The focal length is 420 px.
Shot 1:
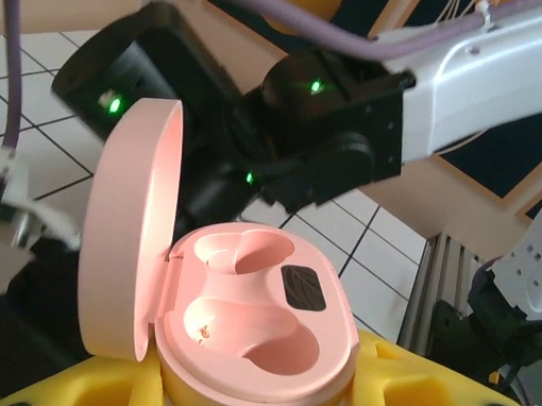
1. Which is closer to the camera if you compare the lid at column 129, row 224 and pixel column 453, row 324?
the lid at column 129, row 224
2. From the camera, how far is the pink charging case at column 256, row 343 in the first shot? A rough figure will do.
roughly 81 mm
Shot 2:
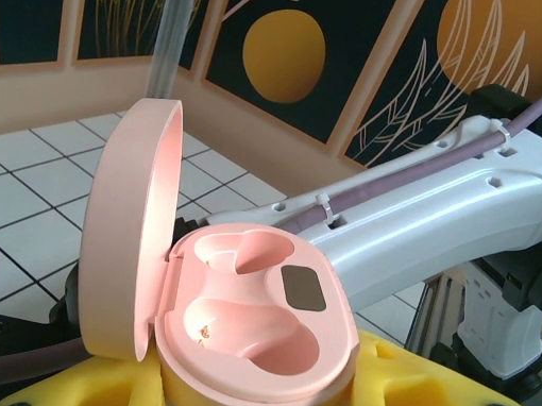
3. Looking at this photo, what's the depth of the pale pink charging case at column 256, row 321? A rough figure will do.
roughly 84 mm
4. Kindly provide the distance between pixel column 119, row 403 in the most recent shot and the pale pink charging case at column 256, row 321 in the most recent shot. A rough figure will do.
roughly 29 mm
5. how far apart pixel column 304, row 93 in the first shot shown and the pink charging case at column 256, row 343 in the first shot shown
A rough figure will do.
roughly 157 mm
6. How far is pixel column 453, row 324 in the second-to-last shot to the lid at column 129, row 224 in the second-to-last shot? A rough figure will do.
roughly 604 mm
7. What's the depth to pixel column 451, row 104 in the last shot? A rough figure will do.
roughly 734 mm
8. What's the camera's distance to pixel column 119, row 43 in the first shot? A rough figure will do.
roughly 178 mm
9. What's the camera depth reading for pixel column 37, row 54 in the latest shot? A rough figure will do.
roughly 660 mm
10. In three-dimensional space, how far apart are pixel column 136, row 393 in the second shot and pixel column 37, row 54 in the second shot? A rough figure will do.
roughly 748 mm
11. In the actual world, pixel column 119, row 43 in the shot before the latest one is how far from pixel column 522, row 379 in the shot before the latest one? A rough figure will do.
roughly 652 mm
